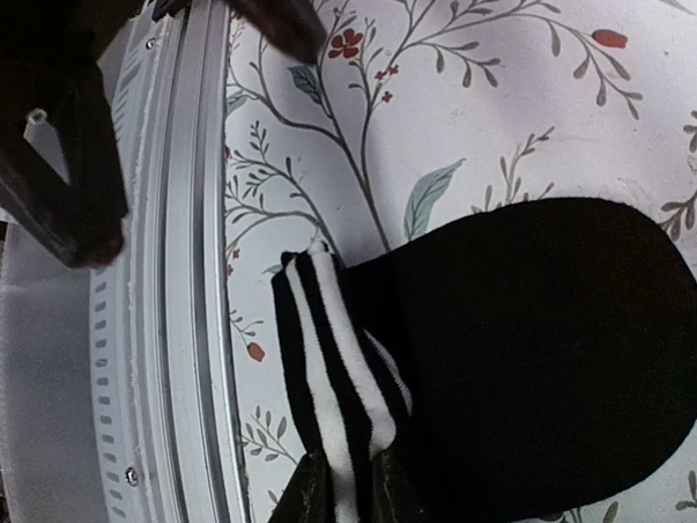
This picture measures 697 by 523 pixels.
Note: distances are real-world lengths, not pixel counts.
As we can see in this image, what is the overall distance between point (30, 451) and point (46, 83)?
1.248 feet

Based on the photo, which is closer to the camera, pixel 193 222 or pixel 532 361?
pixel 532 361

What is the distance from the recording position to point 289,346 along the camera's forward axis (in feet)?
0.36

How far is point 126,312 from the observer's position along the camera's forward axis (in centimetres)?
18.2

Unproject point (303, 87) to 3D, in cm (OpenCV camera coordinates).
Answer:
(-1.8, -6.9, 14.5)

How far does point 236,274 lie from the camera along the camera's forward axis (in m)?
0.14

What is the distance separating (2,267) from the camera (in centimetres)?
41.1

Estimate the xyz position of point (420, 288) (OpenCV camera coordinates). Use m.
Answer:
(0.019, 0.007, 0.103)

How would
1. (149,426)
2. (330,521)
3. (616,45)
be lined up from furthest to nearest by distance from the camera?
(149,426), (616,45), (330,521)

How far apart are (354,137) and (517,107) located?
0.178ft

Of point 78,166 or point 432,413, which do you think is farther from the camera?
point 432,413

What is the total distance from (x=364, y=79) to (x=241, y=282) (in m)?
0.09

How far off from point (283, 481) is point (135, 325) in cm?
11.0

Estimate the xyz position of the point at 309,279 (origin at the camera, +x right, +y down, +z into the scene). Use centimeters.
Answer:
(-1.0, 0.5, 10.1)

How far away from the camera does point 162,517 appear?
14.7 centimetres

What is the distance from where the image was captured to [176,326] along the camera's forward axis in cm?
16.0

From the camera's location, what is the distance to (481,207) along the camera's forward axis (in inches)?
4.03

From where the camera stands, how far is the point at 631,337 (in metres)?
0.07

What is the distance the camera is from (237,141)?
0.525ft

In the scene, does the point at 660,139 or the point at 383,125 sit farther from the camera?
the point at 383,125

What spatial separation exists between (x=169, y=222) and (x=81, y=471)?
7.31 inches

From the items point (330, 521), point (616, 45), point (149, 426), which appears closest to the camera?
point (330, 521)

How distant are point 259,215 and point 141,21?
10.66 inches
